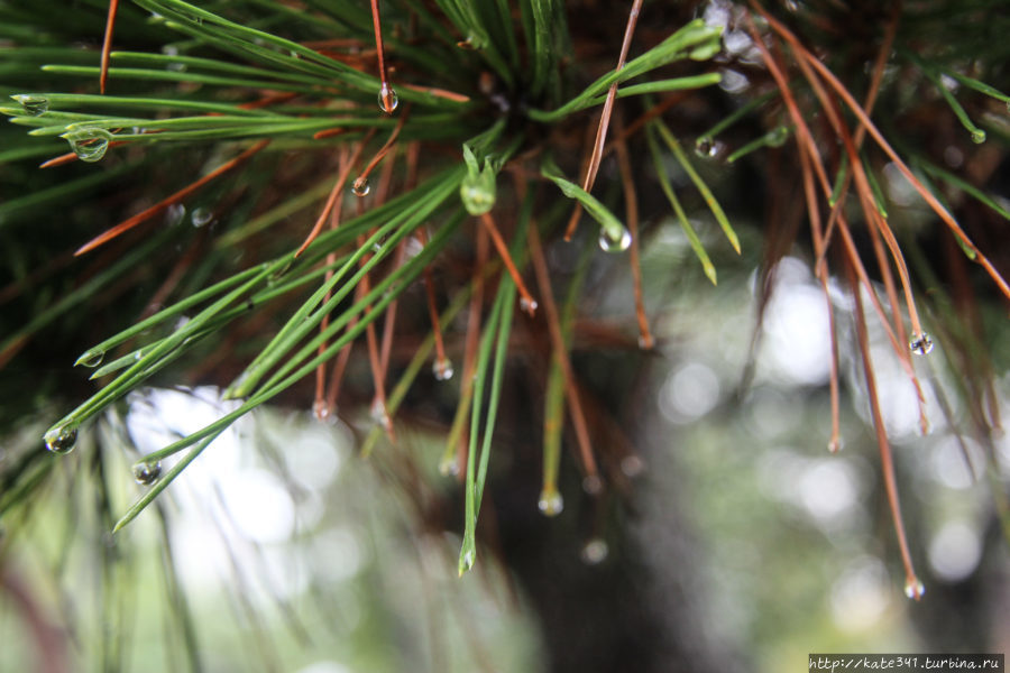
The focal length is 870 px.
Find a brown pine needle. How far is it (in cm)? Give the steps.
Location: (882, 441)
Edges: (848, 266), (916, 598)
Size in pixels = √((916 − 848)² + (598 − 266)²) = 339 px
Physical size ≈ 4.8 cm
Distance from the camera = focal length × physical size ÷ size in pixels = 870 × 4.8 ÷ 339 = 12.3 cm
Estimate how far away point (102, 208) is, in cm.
16.9
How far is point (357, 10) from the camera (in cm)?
12.3
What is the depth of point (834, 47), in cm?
14.9
